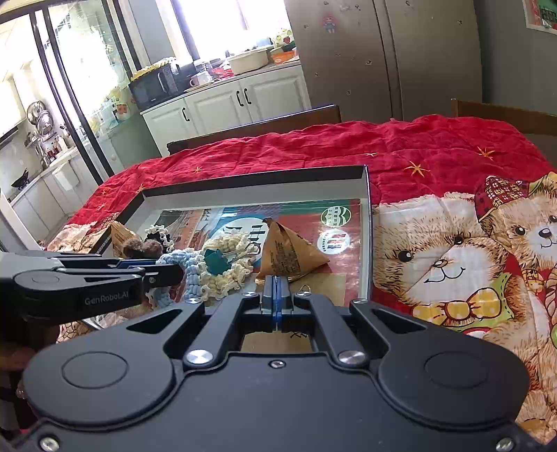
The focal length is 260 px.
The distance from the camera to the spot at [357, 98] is 1.086 metres.
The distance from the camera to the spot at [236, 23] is 1.585 metres.
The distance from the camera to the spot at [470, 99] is 0.896 metres.
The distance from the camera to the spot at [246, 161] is 0.409 metres.
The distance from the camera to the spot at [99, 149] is 1.489 metres.
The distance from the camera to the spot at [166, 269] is 0.191 metres.
